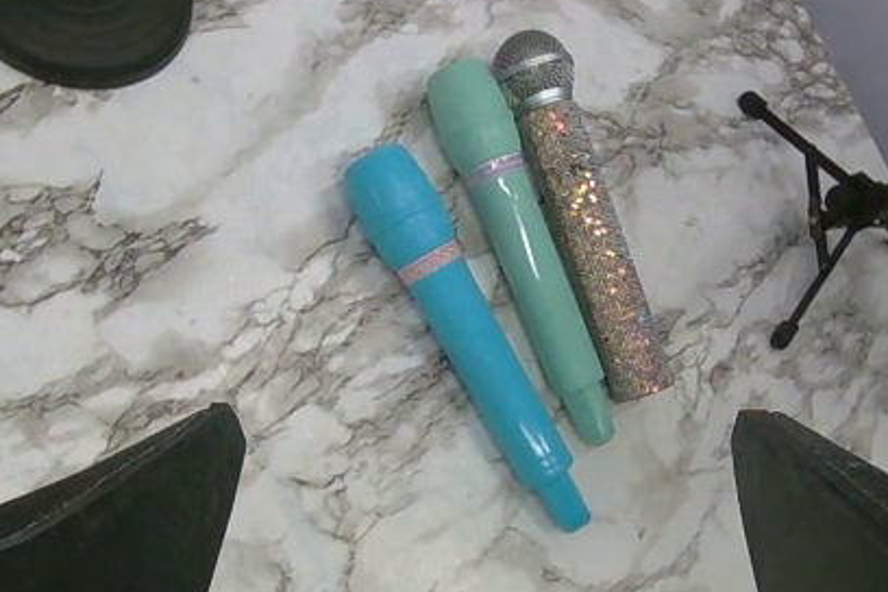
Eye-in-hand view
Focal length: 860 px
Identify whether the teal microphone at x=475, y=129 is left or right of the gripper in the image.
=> left
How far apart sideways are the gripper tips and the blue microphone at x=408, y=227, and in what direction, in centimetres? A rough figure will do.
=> 6 cm left
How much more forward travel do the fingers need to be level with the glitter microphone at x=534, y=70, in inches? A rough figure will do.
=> around 14 in
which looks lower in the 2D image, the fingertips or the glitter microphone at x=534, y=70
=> the fingertips
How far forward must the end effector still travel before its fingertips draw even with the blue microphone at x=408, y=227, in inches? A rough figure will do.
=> around 10 in
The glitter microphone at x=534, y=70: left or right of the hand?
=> right
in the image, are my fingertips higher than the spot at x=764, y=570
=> yes
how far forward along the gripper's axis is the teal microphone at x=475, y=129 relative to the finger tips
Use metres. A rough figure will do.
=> around 0.31 m
